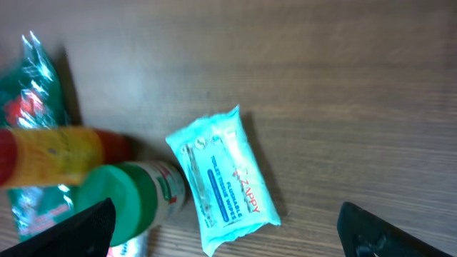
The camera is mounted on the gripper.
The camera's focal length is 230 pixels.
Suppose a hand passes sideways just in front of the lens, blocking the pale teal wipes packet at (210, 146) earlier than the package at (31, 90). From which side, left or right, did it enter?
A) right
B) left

A

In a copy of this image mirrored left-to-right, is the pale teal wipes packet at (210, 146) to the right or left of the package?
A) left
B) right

A

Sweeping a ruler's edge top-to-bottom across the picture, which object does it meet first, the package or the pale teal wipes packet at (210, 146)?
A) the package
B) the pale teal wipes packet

A

